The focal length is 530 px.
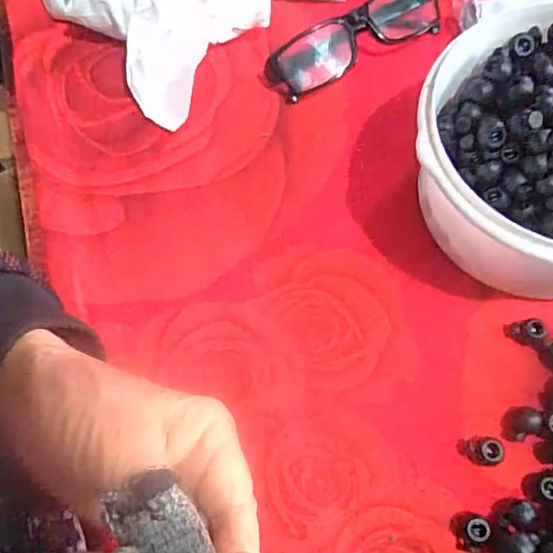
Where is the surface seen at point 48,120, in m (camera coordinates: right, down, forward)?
(-0.155, -0.104, 0.388)

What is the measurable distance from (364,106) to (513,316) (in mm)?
182

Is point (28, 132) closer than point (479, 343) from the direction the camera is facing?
No

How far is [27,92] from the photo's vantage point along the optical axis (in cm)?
39.6

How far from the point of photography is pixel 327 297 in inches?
12.89

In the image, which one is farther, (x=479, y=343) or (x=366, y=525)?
(x=479, y=343)

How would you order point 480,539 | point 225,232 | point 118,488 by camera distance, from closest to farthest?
point 118,488 → point 480,539 → point 225,232

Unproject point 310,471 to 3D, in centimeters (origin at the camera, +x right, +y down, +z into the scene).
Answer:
(1.9, 10.7, 27.8)

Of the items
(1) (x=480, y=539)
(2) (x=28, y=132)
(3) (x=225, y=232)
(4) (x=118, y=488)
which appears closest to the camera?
(4) (x=118, y=488)

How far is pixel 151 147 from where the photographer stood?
376 mm

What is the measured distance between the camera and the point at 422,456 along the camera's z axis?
279mm

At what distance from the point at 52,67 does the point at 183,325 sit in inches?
8.60

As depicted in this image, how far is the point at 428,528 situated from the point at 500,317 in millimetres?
131

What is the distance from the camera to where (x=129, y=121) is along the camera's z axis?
38.3 cm

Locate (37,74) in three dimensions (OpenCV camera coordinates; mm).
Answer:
(-165, -138, 400)

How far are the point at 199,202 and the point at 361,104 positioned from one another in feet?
0.446

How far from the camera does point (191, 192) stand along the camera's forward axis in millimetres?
361

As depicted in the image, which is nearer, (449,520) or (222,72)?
(449,520)

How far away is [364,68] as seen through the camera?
401 mm

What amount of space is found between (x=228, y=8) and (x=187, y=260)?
0.609 feet

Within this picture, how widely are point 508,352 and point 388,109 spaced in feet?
0.633

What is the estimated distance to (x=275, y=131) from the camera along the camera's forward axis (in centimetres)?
38.5

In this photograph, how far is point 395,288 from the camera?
0.327 meters
